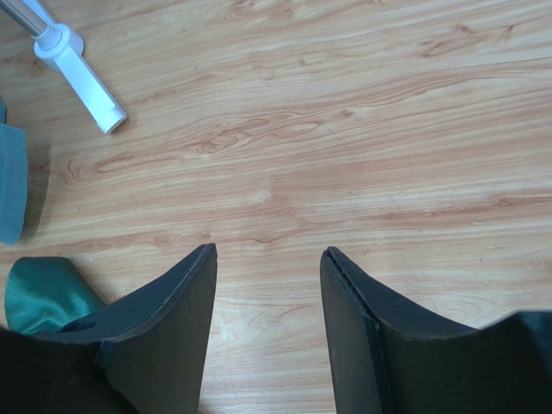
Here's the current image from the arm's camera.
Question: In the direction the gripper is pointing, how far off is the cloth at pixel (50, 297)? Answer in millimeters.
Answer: 82mm

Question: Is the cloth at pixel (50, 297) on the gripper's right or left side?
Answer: Left

